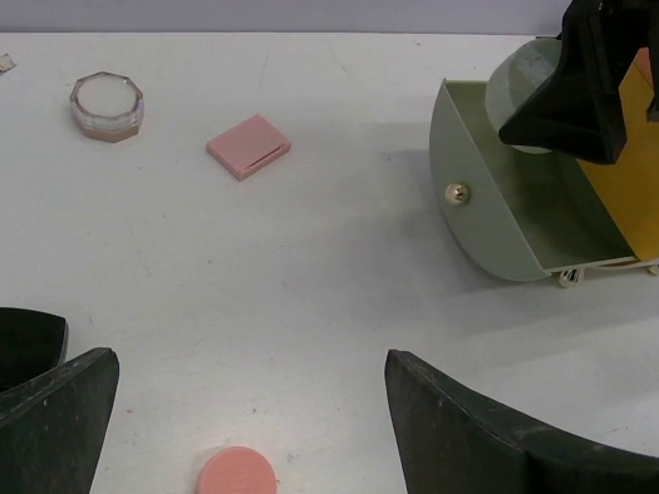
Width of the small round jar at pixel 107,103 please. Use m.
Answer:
0.066m
